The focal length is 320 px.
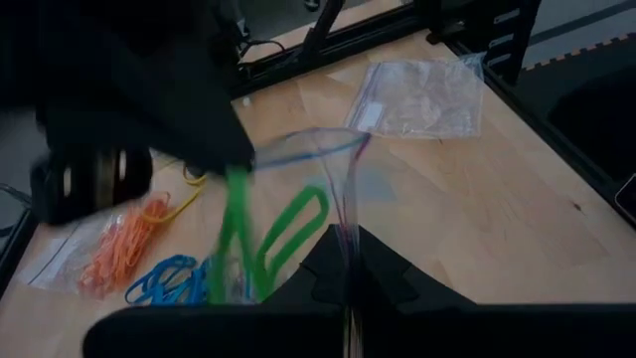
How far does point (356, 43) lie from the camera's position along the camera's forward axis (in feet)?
1.836

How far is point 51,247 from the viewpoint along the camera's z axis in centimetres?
45.6

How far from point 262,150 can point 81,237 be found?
27.8 cm

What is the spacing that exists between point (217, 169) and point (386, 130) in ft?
1.115

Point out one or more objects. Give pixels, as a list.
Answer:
- green rubber band [242,236]

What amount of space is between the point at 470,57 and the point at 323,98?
22.3 centimetres

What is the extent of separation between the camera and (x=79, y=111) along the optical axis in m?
0.122

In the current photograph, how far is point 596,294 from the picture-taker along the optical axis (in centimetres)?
25.2

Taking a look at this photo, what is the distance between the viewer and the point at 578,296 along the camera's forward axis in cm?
25.5

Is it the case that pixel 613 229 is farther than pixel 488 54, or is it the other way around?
pixel 488 54

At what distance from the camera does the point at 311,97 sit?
0.523 meters

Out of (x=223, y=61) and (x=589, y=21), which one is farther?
(x=589, y=21)

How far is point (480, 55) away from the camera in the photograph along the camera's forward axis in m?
0.456

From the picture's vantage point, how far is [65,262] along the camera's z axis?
42.3 cm

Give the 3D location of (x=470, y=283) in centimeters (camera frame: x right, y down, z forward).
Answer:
(13.3, 9.0, 28.3)

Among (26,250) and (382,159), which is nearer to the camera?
(382,159)

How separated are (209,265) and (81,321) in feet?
0.561

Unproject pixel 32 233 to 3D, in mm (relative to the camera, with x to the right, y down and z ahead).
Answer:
(-456, 81, 504)
